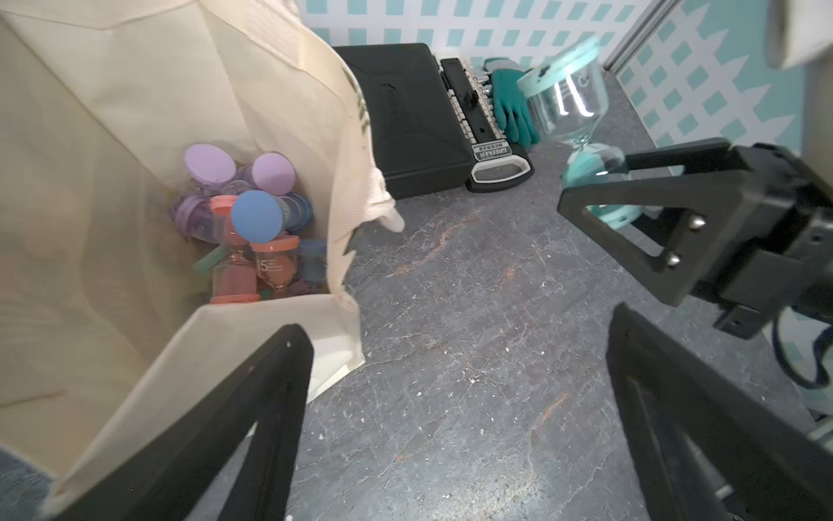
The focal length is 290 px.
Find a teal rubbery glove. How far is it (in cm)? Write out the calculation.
Pixel: (513, 118)
Endpoints: (503, 68), (521, 146)
Apparent size = √((521 - 503)² + (146 - 68)²) = 80 px
True size ≈ 15.0 cm
Depth = focal length · true size / apparent size = 290 · 15.0 / 80 = 54.4 cm
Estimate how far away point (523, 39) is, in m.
0.60
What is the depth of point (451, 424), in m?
0.37
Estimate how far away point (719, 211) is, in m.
0.14
